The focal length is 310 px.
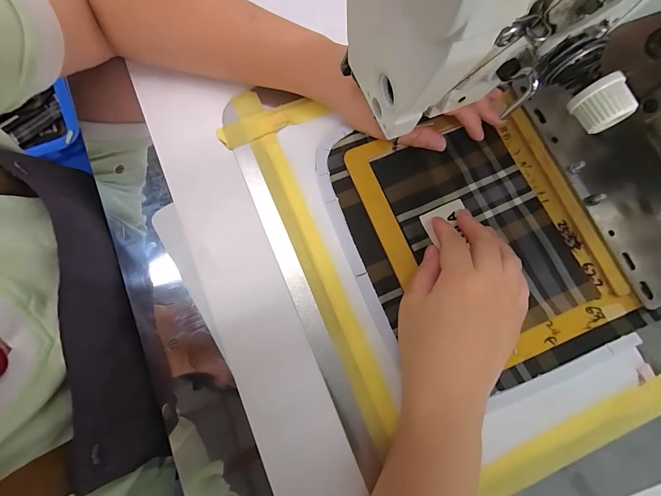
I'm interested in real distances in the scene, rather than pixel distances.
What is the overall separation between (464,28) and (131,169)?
0.369 metres

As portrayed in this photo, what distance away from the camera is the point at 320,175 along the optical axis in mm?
271

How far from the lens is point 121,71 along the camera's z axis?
0.294 meters

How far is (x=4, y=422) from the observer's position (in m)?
0.164

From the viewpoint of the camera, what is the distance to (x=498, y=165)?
0.273m

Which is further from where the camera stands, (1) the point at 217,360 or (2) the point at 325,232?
(1) the point at 217,360

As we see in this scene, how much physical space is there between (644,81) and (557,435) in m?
0.275

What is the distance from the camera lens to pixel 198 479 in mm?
290

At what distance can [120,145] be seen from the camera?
1.065ft

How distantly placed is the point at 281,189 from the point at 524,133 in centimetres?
22.3

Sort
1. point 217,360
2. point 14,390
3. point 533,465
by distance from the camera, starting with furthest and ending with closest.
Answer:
point 217,360 → point 533,465 → point 14,390

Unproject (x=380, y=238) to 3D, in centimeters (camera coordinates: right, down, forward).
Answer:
(4.2, -0.8, 26.0)

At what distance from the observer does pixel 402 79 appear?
14.4 cm

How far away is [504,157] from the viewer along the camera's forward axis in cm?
27.5

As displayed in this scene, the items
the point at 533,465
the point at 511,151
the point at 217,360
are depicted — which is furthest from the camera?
the point at 217,360

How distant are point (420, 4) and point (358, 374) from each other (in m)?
0.226

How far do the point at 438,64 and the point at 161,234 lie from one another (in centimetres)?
24.1

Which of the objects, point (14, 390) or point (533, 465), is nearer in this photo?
point (14, 390)

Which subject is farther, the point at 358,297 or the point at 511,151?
the point at 511,151

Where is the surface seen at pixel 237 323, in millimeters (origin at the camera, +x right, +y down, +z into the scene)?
(-80, 65, 262)

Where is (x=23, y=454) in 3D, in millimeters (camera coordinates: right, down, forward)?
(-170, 114, 168)

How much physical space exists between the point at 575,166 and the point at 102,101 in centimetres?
43.6

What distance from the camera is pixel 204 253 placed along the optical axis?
0.860 ft
